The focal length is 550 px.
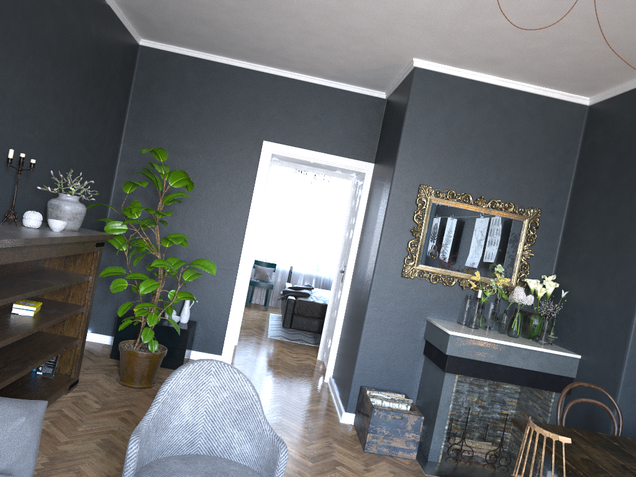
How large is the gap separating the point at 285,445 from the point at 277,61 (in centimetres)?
389

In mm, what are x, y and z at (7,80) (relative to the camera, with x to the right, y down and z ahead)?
(-1765, -947, 3126)

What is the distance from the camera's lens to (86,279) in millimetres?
3956

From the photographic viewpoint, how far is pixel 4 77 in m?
3.09

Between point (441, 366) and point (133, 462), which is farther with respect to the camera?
point (441, 366)

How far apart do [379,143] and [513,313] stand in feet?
6.88

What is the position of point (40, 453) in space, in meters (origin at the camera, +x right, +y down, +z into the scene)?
(-1.51, 1.12, 3.00)

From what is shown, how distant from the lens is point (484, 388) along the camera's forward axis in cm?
455

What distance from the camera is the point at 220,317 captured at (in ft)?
18.2

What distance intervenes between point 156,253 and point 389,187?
1964 mm

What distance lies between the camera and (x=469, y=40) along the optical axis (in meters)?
3.84

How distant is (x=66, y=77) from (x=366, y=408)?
3.24 meters

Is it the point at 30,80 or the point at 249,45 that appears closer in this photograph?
the point at 30,80

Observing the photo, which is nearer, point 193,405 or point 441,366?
point 193,405

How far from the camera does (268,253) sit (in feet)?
33.0

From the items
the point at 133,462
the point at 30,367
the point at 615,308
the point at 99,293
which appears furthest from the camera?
the point at 99,293

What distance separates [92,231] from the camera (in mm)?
3946

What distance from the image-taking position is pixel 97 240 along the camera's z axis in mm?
3919

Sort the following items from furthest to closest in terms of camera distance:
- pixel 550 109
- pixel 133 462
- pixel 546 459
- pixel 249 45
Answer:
pixel 249 45 → pixel 550 109 → pixel 546 459 → pixel 133 462

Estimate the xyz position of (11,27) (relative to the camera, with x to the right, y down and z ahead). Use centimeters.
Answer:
(-171, -122, 307)

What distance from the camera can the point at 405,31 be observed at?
12.8 ft

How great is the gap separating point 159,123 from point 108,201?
3.00 ft

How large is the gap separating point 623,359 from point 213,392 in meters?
2.66
